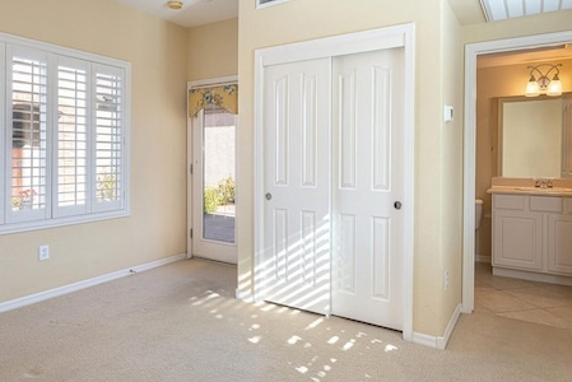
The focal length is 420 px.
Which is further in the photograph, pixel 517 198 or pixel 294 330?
pixel 517 198

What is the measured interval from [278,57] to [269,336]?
2124mm

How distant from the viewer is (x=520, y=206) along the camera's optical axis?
14.6 ft

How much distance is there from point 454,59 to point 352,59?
0.74m

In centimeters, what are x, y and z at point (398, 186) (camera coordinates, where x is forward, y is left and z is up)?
(294, -77, 3)

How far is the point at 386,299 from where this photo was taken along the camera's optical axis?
303cm

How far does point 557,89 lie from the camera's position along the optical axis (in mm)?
4674

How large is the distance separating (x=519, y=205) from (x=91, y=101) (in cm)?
442

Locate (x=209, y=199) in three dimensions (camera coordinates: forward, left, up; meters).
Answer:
(5.10, 0.92, -0.10)

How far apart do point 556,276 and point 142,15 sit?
5.06 meters

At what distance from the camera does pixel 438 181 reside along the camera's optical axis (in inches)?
108

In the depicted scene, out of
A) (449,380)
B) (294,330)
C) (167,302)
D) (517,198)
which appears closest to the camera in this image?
(449,380)

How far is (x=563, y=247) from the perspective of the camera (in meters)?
4.22

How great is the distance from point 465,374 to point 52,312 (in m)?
3.04

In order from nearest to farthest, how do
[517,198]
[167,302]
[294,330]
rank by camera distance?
[294,330] < [167,302] < [517,198]

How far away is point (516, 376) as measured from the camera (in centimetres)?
241

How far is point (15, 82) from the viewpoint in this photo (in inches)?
134

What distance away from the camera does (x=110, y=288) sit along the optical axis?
4.00 metres

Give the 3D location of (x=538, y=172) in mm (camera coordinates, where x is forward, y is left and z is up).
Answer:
(4832, -2856, 209)

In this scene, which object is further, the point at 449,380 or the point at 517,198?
the point at 517,198

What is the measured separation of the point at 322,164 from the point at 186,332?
1.57 m

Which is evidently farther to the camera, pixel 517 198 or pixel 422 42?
pixel 517 198

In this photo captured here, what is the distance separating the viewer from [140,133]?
455 centimetres
